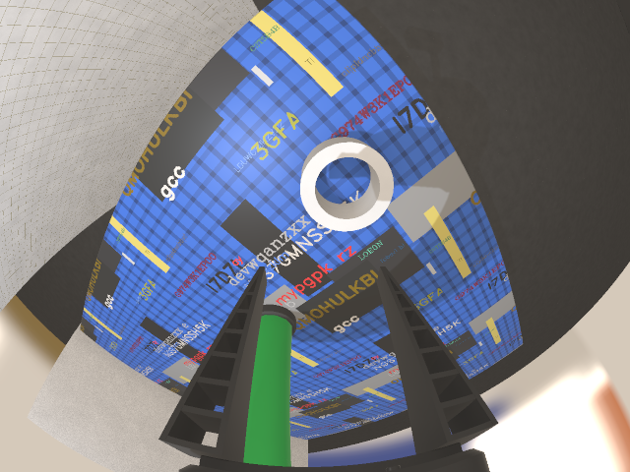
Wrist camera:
Depth to the spot at pixel (x=269, y=271), please. Roughly is fine. Answer in a sentence.
The range from the camera to the spot at pixel (x=269, y=271) is 16 inches.

depth from camera for the spot at pixel (x=285, y=301)
Roughly is fine. Answer in a sentence.
The range from the camera to the spot at pixel (x=285, y=301) is 17 inches.

If I'm looking through this camera, how far away is the spot at pixel (x=333, y=232)? Roughly is fine. Answer in a sentence.
The distance between the lens and the spot at pixel (x=333, y=232) is 14 inches.

What's the z-distance of the spot at pixel (x=501, y=114) from the camera? Roughly is fine. Answer in a sentence.
In camera coordinates, the spot at pixel (x=501, y=114) has a depth of 37 inches.

